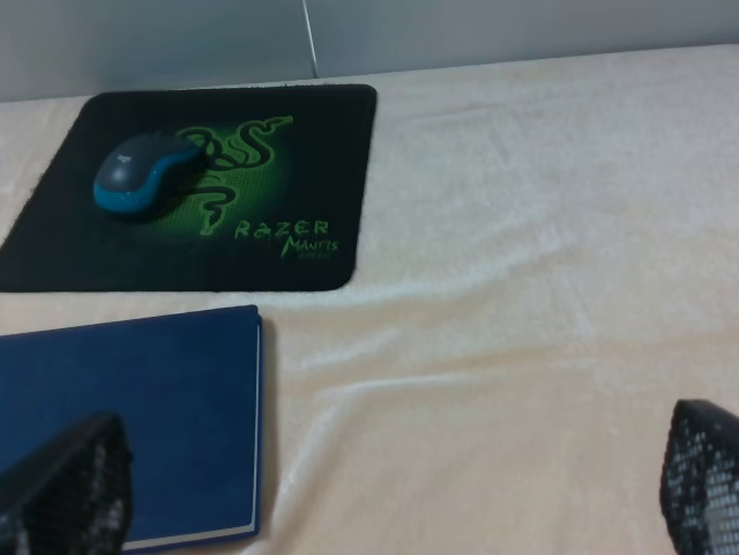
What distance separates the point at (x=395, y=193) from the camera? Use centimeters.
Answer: Roughly 55.8 centimeters from the viewpoint.
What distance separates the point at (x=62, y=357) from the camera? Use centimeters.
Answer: Roughly 45.1 centimeters from the viewpoint.
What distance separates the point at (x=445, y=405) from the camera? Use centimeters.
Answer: Roughly 41.8 centimeters from the viewpoint.
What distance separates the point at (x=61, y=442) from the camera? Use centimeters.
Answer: Roughly 10.3 centimeters from the viewpoint.
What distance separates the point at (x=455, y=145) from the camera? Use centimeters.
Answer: Roughly 59.4 centimeters from the viewpoint.
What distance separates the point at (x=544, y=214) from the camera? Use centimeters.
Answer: Roughly 52.4 centimeters from the viewpoint.
